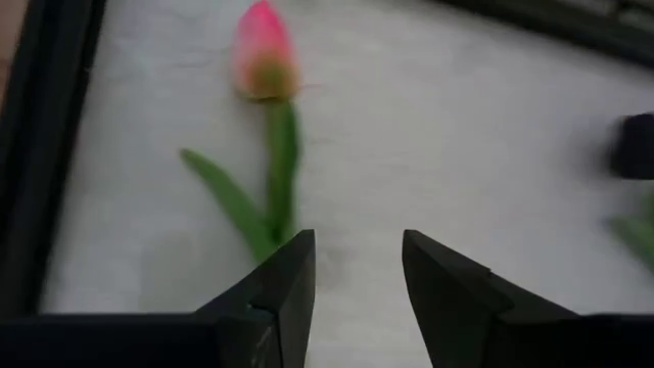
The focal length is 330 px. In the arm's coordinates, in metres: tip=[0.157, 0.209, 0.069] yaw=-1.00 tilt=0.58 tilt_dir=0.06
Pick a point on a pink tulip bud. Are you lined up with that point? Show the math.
Pink tulip bud: at (262, 46)
Going straight down, the gripper lands at: (306, 241)
Error right in the image ≈ -0.030 m
Error up in the image ≈ 0.093 m
Image right, in the arm's axes = (cos(yaw), sin(yaw)) = (cos(-1.00), sin(-1.00)) = (0.540, -0.841)
Image up, in the arm's axes = (-sin(yaw), cos(yaw)) = (0.841, 0.540)
Move = error right · image right + error up · image up = -0.030 · (0.540, -0.841) + 0.093 · (0.841, 0.540) = (0.062, 0.075) m
New position = tip + move = (0.157, 0.209) + (0.062, 0.075) = (0.219, 0.284) m
Distance to move = √(0.062² + 0.075²) = 0.097 m
Lined up (within 0.02 m)? 0.097 ≥ 0.02, so no
